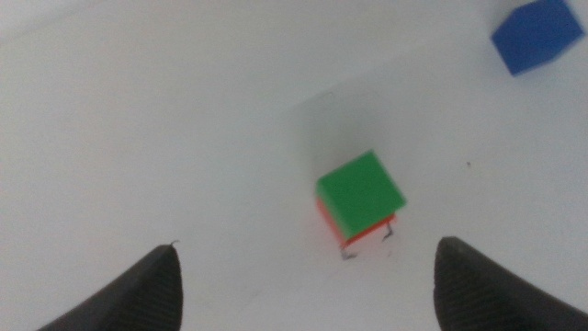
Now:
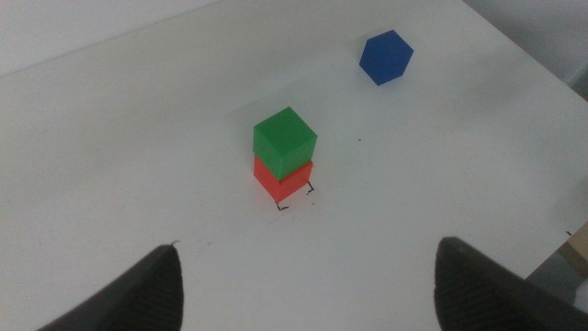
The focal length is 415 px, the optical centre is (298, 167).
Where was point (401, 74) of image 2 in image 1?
[553, 62]
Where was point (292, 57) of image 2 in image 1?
[391, 21]
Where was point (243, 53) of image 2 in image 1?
[322, 12]
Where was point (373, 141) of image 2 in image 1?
[490, 168]
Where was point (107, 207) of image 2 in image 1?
[138, 229]
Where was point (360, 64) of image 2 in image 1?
[493, 39]
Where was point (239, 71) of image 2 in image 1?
[314, 41]
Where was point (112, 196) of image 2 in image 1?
[145, 214]
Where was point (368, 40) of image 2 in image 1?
[516, 10]
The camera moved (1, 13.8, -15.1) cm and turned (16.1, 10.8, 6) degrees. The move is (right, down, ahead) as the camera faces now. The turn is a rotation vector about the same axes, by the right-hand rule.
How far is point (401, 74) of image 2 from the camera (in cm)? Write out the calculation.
Match in image 1: (553, 62)
Lens distortion: small
Without the rotation = (553, 62) rotated by (-16.1, -10.8, -6) degrees = (444, 166)
Shift in y = 166 - 74 = 92 px
Pixels from centre = 166 - 167 = -1 px
Depth = (focal length * move down - pixels from centre * move ahead) / shift = (415 * 13.8 - (-1) * (-15.1)) / 92 = (5727 - 15.1) / 92 = 5711.9 / 92 = 62.1 cm
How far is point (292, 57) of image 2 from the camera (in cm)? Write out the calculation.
Match in image 1: (391, 21)
Lens distortion: small
Without the rotation = (391, 21) rotated by (-16.1, -10.8, -6) degrees = (299, 141)
Shift in y = 141 - 57 = 84 px
Pixels from centre = 141 - 167 = -26 px
Depth = (focal length * move down - pixels from centre * move ahead) / shift = (415 * 13.8 - (-26) * (-15.1)) / 84 = (5727 - 392.6) / 84 = 5334.4 / 84 = 63.5 cm
